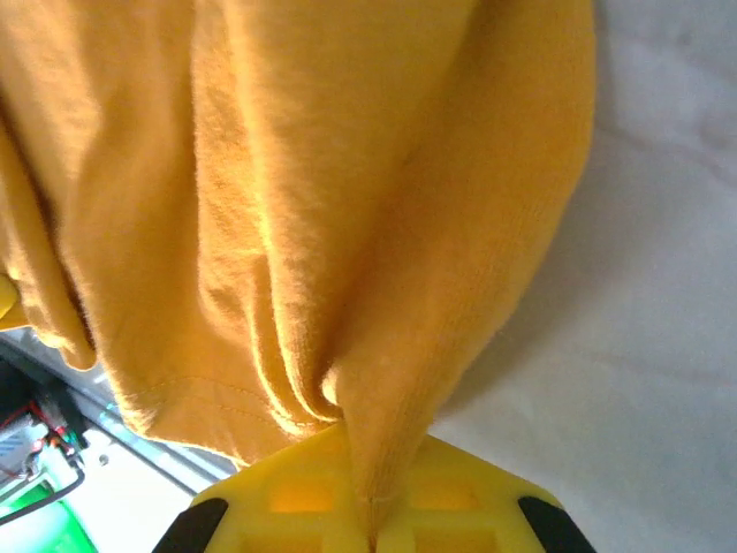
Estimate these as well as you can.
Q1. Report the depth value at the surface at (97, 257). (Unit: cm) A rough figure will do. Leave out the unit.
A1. 14

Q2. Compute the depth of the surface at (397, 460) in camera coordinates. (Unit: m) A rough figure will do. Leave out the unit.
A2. 0.07

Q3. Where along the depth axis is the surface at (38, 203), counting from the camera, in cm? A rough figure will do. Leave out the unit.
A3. 18

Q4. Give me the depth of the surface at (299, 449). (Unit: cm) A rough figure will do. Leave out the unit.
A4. 8

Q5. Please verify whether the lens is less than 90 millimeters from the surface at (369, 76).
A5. yes

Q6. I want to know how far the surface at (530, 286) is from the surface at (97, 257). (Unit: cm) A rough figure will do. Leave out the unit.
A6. 12

